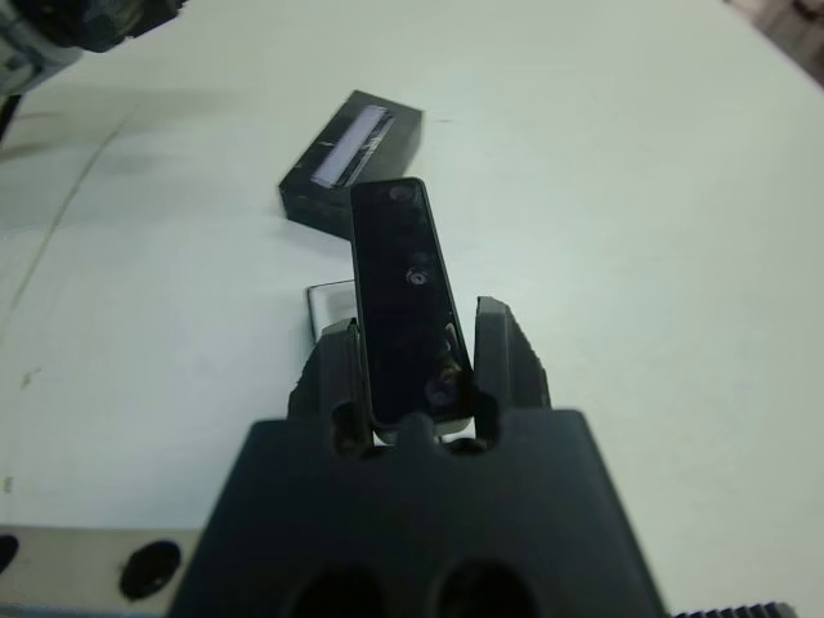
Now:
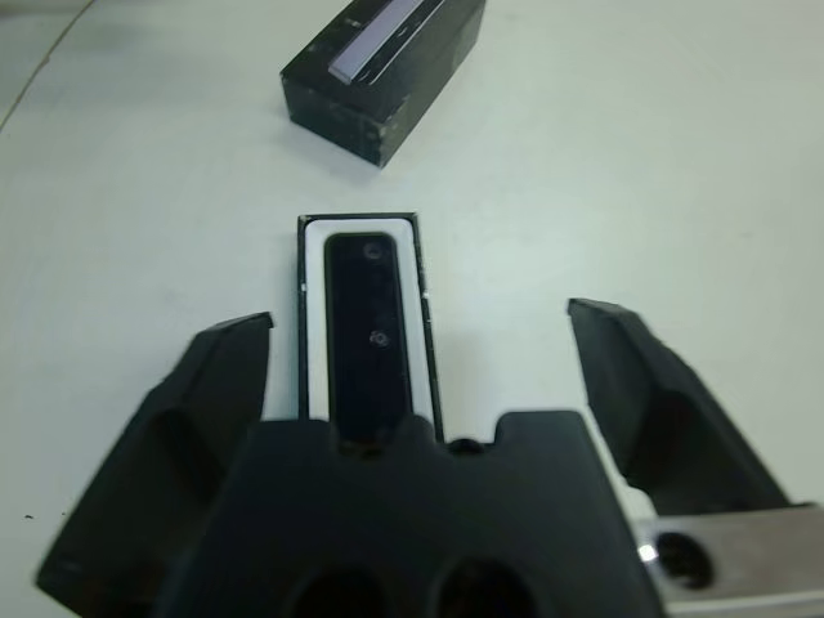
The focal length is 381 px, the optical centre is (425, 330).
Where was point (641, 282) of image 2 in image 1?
[576, 305]
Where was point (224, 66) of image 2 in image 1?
[229, 183]
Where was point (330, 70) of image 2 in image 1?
[314, 180]
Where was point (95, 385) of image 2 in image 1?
[152, 441]
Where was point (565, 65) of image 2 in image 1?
[491, 153]
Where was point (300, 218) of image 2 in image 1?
[306, 289]
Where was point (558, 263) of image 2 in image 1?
[509, 299]
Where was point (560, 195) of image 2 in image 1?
[502, 248]
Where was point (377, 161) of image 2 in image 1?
hidden
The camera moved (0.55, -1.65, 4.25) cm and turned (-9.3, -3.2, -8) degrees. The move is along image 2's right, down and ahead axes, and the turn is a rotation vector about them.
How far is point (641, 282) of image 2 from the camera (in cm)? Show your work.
In image 1: (576, 305)
Lens distortion: small
Without the rotation = (576, 305) rotated by (9.3, 3.2, 8) degrees = (611, 264)
Disparity in x = 611 - 641 = -30 px
Pixels from centre = 611 - 425 = 186 px
Depth = (focal length × move right - pixels from centre × move ahead) / disparity = (381 × 0.55 - 186 × 4.25) / (-30) = (209.55 - 790.5) / (-30) = -580.95 / (-30) = 19.4 cm
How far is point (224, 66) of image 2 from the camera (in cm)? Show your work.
In image 1: (229, 183)
Lens distortion: small
Without the rotation = (229, 183) rotated by (9.3, 3.2, 8) degrees = (268, 85)
Disparity in x = 268 - 224 = 44 px
Pixels from centre = 268 - 425 = -157 px
Depth = (focal length × move right - pixels from centre × move ahead) / disparity = (381 × 0.55 - (-157) × 4.25) / 44 = (209.55 - (-667.25)) / 44 = 876.8 / 44 = 19.9 cm
